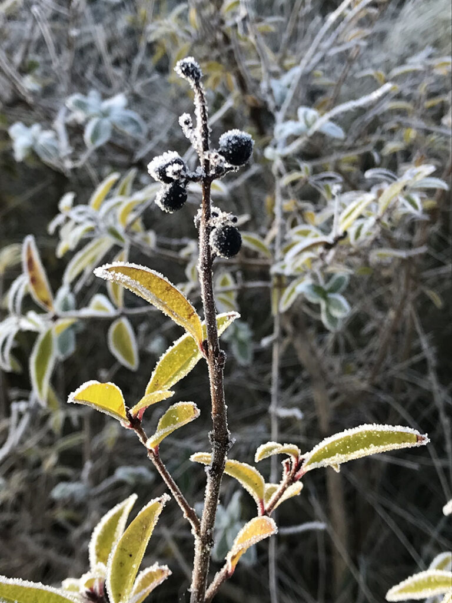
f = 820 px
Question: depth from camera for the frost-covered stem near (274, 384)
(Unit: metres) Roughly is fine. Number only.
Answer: 0.30

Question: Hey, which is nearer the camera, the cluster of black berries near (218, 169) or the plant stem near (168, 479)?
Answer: cluster of black berries

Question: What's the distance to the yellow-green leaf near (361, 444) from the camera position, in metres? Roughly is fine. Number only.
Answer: 0.18

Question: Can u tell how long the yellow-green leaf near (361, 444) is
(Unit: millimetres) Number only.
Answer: 27

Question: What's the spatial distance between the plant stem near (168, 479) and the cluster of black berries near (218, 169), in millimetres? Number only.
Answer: 69

